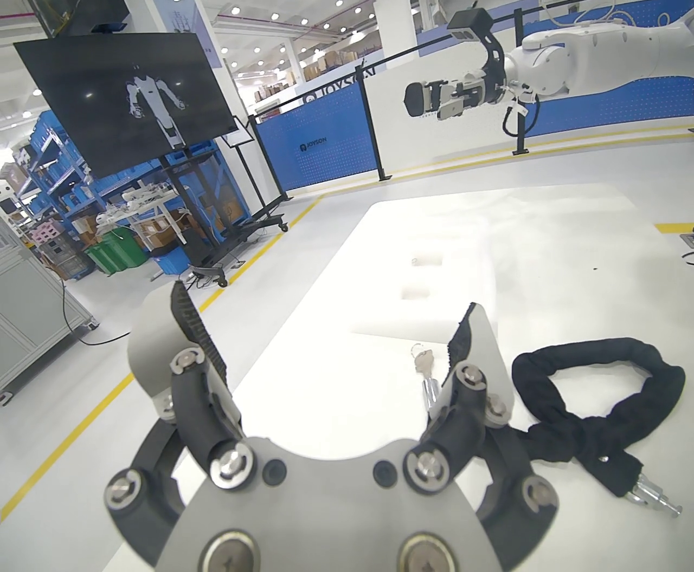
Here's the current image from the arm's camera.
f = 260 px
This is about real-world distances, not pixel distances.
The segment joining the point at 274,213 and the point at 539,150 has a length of 3.07 metres.
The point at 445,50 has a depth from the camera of 2.27 metres.
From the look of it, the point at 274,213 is 3.60 metres from the camera.
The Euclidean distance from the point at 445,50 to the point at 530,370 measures 3.19 metres.
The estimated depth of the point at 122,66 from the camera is 1.64 metres.
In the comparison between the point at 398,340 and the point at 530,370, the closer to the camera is the point at 530,370.
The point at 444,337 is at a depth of 0.34 metres.
